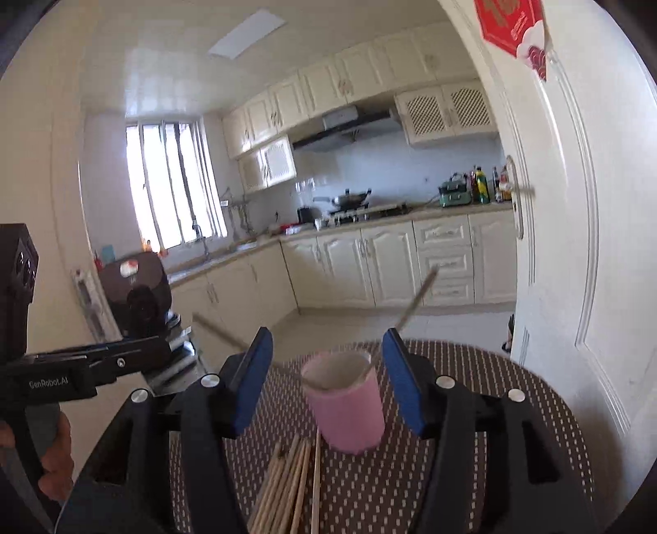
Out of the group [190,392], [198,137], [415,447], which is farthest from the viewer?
[198,137]

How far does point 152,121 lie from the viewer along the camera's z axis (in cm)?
170.6

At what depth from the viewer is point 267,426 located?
0.312 metres

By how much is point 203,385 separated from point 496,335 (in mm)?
1658

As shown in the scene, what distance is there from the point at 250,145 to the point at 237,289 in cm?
147.3

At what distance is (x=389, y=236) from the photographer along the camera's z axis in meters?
1.771

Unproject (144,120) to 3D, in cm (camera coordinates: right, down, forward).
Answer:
(-173.2, -140.8, 163.5)

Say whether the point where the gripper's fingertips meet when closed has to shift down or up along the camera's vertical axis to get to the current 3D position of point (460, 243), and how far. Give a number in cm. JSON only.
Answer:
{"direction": "up", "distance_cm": 20.8}

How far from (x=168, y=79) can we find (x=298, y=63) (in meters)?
1.113

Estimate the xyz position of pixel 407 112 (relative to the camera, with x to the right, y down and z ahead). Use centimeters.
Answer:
(61.2, -119.5, 160.9)

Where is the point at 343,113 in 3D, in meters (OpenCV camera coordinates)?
(0.131, -1.260, 1.784)

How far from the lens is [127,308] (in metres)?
0.659

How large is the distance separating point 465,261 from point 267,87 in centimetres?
231.8

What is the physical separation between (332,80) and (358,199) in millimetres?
1067

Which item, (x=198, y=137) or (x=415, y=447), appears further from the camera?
(x=198, y=137)

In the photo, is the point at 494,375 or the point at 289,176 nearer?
the point at 494,375

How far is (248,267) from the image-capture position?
193.5 cm

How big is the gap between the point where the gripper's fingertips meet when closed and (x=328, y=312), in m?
2.156

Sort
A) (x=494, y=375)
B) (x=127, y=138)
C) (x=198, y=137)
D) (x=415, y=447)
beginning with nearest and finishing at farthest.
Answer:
(x=415, y=447) < (x=494, y=375) < (x=127, y=138) < (x=198, y=137)

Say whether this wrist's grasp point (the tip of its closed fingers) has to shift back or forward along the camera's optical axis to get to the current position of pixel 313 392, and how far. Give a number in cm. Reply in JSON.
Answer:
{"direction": "forward", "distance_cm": 10.3}

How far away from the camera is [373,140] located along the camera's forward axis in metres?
2.039

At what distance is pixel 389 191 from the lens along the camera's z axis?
214.4cm

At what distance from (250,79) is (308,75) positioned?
533mm

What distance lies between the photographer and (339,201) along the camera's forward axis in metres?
2.116

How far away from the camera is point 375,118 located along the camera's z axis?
1599 millimetres

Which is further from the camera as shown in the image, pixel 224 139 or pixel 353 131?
pixel 224 139

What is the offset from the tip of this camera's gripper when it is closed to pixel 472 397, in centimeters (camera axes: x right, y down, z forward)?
(4.5, 0.4, -6.6)
